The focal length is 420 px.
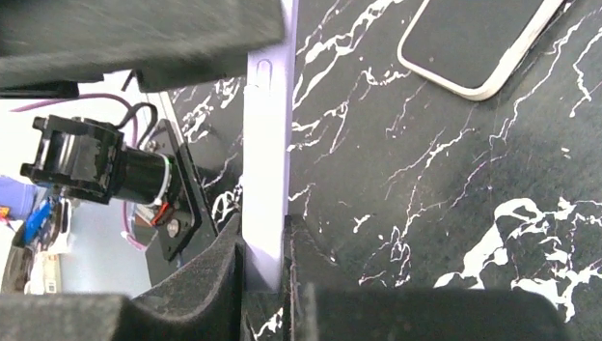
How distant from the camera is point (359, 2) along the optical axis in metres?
0.334

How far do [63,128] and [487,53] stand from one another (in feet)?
1.230

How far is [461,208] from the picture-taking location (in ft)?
0.760

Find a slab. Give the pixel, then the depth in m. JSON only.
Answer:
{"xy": [497, 10], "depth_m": 0.237}

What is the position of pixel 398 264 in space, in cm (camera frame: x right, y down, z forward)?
(5.8, 5.6, 25.0)

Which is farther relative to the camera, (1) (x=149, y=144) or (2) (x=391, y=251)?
(1) (x=149, y=144)

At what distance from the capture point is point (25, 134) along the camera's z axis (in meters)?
0.391

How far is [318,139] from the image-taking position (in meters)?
0.329

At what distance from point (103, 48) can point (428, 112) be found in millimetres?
208

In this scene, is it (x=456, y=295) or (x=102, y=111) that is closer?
(x=456, y=295)

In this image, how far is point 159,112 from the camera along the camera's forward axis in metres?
0.582

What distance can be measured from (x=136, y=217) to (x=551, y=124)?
1.605 feet

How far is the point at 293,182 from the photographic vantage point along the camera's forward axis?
0.338 metres

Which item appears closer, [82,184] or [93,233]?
[82,184]

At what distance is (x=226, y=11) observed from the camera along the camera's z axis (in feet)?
0.318

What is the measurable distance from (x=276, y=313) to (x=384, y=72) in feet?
0.636

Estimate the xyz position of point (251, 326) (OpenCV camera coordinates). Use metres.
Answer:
(-0.040, 0.125, 0.332)

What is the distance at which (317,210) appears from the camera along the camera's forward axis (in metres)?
0.310
